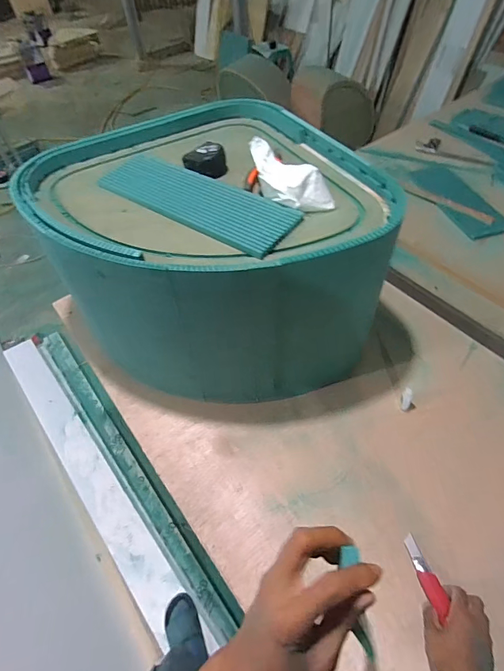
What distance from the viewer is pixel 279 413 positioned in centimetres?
83.1

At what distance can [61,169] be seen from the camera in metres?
0.787

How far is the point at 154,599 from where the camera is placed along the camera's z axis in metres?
1.268

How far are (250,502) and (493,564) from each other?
1.393 feet

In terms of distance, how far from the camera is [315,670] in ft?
0.936

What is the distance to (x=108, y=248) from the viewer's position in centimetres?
58.3

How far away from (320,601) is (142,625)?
4.259ft

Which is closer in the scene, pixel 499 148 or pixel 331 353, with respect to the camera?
pixel 331 353

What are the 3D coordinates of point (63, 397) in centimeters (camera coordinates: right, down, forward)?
(-88.0, 28.8, 177.0)

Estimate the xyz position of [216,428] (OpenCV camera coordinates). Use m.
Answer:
(-0.076, 0.201, 0.818)

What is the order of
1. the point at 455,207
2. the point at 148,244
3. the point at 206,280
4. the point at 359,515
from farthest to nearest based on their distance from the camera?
the point at 455,207 → the point at 359,515 → the point at 148,244 → the point at 206,280

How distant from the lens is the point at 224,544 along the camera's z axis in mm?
685

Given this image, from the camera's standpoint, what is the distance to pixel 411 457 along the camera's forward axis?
751mm

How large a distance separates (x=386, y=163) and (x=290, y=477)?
1.314 m

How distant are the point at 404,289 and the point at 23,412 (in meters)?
1.772

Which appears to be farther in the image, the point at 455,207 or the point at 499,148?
the point at 499,148

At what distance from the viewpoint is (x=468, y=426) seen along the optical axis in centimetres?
78.8

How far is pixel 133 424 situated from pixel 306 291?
1.601 feet

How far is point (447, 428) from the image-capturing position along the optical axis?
2.585 ft

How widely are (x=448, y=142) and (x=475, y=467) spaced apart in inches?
51.79

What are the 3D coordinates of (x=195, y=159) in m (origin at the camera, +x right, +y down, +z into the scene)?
(-0.108, -0.336, 0.728)

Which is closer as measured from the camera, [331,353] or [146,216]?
[146,216]

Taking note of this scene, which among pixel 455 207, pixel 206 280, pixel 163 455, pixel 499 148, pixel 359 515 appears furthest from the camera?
pixel 499 148
